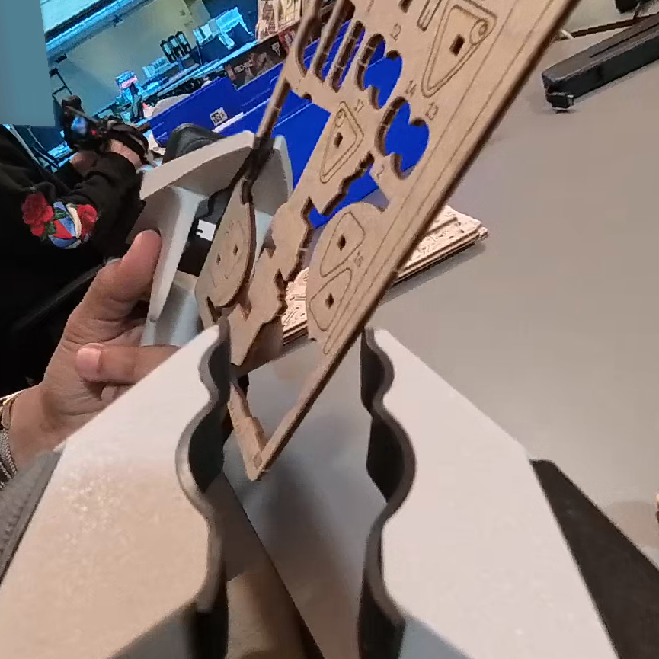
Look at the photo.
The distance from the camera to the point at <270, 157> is 20.6cm.
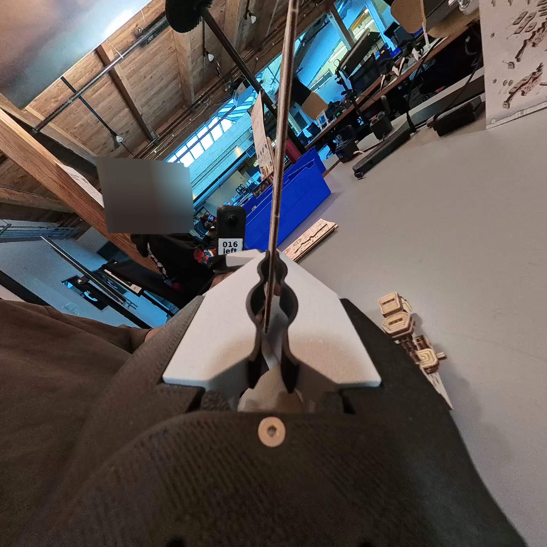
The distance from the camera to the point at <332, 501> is 4.1cm.
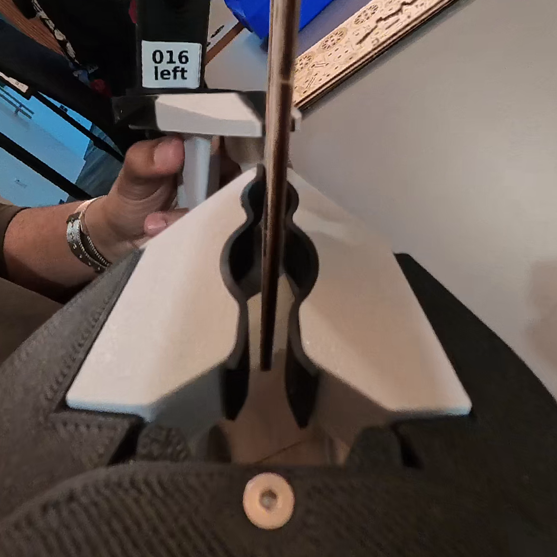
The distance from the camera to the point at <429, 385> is 7.1cm.
